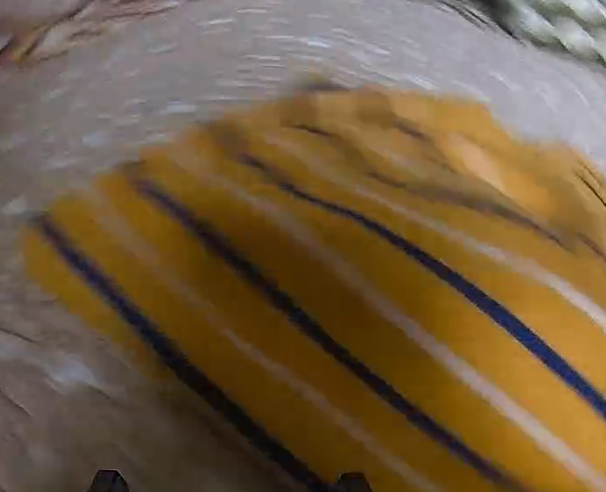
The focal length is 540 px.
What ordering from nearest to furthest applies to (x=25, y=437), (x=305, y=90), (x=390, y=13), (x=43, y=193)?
(x=25, y=437) < (x=43, y=193) < (x=305, y=90) < (x=390, y=13)

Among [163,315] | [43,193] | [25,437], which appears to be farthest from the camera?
[43,193]

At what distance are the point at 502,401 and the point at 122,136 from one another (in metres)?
0.227

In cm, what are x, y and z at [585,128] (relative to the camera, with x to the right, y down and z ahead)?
(23.9, -10.7, 40.7)

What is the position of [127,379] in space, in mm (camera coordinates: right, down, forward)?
(-56, 43, 164)

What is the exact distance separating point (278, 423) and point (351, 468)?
1.03 inches

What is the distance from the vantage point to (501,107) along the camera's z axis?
15.63 inches

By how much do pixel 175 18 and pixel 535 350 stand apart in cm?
41.8

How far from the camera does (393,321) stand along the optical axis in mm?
166

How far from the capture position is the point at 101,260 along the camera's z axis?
0.198 metres

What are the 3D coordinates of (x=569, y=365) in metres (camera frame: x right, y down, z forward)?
(0.088, 0.035, 0.159)

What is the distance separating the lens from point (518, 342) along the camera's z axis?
16.0 centimetres

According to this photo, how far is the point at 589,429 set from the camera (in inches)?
5.86

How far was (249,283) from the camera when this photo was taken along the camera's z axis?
18.2 centimetres

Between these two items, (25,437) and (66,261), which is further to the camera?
(66,261)

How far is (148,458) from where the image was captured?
0.474 ft

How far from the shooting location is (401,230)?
0.186 metres

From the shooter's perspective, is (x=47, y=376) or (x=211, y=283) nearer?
(x=47, y=376)

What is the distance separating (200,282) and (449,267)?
8.5 centimetres

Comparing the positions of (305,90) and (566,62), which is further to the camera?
(566,62)

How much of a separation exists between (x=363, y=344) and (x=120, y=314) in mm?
86

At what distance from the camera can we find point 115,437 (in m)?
0.148

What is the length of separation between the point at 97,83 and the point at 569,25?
541 mm
